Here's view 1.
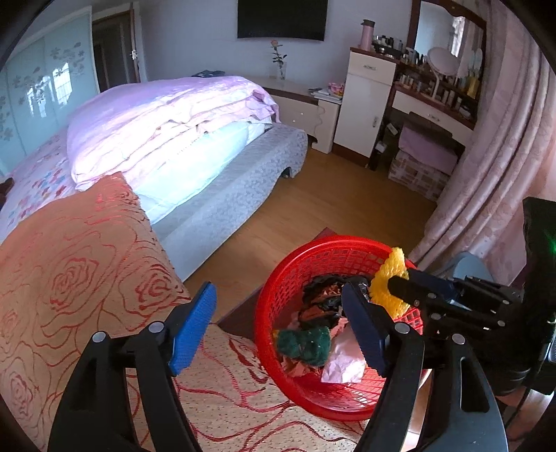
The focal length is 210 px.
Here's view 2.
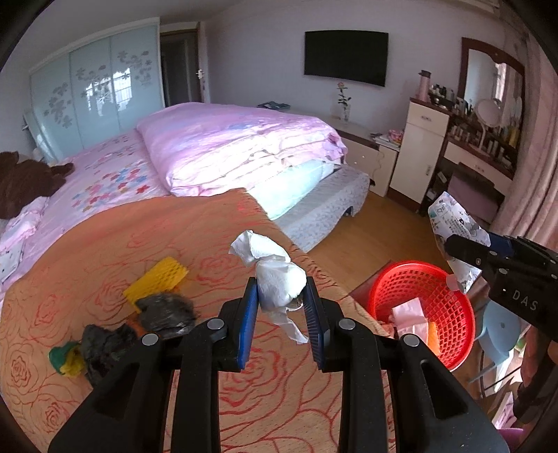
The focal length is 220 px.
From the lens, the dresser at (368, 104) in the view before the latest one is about 102.9 centimeters away.
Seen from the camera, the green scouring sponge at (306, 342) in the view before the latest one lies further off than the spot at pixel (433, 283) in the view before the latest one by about 5.7 centimeters.
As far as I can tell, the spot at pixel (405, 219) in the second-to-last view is 103.7 centimeters from the camera.
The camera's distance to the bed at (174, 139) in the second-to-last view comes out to 57.3 centimeters.
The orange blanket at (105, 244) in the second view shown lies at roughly 26.7 centimeters from the camera.
